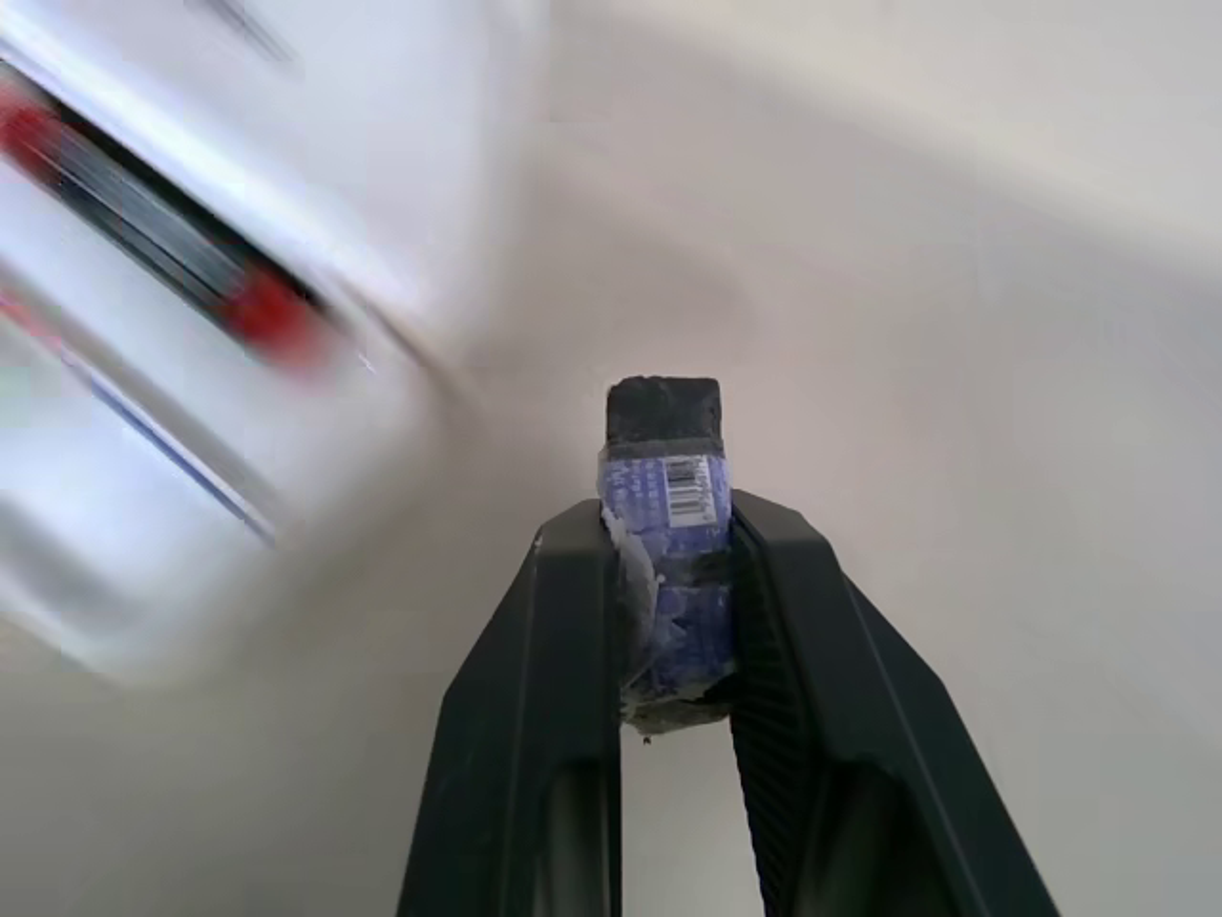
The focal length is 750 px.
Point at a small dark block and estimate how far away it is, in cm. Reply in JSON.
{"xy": [663, 562], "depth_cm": 8.3}
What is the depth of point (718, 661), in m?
0.079
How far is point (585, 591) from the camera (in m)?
0.070
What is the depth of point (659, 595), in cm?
8.1
